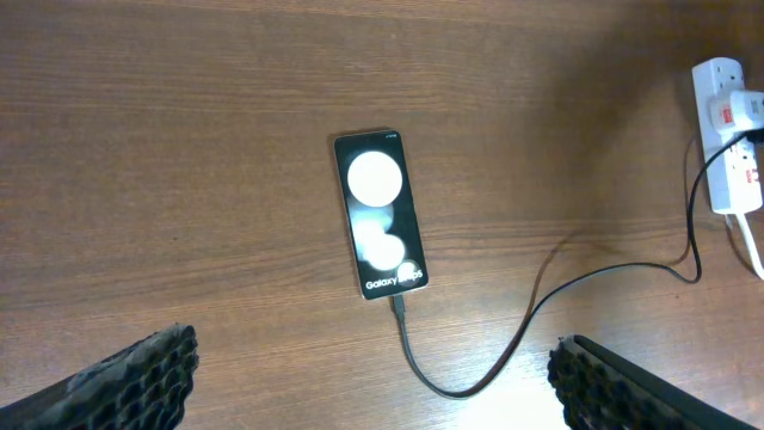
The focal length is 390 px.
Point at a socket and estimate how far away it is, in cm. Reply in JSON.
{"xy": [718, 75], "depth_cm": 50.4}
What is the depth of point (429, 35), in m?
0.44
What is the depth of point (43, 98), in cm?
33.7
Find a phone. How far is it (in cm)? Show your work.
Position in the image: (386, 239)
Opposite edges: (366, 134), (396, 292)
Span in pixels = √((396 − 366)² + (292 − 134)²) = 161 px
Physical span ≈ 16.4 cm
Depth = focal length × physical span ÷ span in pixels = 390 × 16.4 ÷ 161 = 39.7 cm
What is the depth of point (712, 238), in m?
0.51
